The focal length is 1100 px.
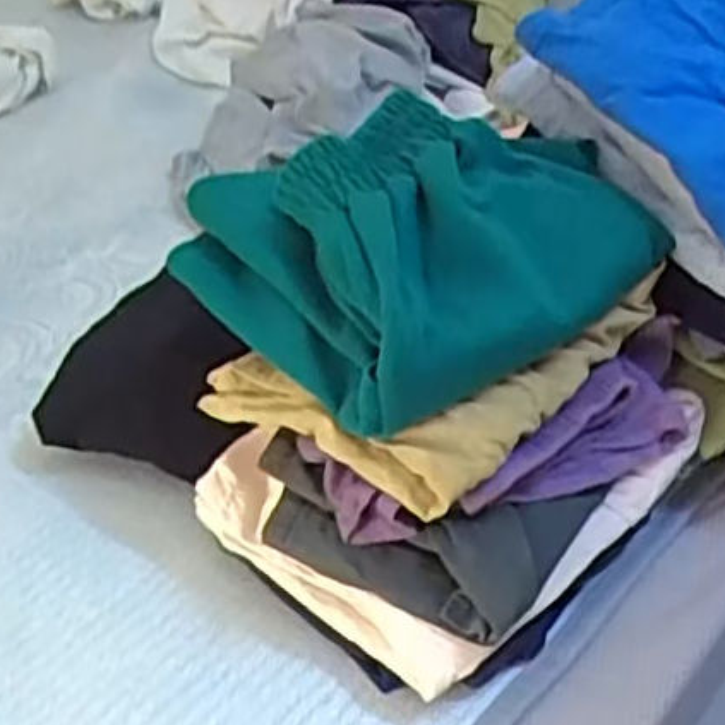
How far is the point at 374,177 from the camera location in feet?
1.693

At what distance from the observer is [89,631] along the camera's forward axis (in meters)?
0.558

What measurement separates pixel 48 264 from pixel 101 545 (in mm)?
348

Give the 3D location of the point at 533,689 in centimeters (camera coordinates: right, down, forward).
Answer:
(8.0, 15.4, 50.6)

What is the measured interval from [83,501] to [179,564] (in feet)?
0.274

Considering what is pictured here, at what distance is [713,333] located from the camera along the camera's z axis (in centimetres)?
55.6

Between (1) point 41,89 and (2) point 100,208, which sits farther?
(1) point 41,89

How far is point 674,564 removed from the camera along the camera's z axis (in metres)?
0.568

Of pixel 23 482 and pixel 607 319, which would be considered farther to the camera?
pixel 23 482

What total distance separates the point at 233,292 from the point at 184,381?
103 millimetres

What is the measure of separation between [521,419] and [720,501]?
0.177 meters

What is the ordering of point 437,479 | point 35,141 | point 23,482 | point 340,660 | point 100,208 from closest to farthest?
point 437,479 → point 340,660 → point 23,482 → point 100,208 → point 35,141

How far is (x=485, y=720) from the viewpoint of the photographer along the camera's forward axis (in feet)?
1.630

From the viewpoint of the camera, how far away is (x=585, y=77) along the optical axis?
56.8cm

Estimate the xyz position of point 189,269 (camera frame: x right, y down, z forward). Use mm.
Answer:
(-84, -45, 547)

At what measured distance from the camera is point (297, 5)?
42.27 inches

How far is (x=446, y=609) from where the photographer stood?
0.487 metres

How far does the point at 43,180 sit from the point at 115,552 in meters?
0.538

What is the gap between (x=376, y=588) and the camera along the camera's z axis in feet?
1.649

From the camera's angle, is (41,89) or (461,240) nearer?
(461,240)

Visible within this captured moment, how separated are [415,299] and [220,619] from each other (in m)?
0.202

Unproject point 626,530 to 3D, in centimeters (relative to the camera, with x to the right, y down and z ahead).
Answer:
(13.1, 8.3, 53.4)

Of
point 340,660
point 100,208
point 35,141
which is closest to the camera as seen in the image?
point 340,660
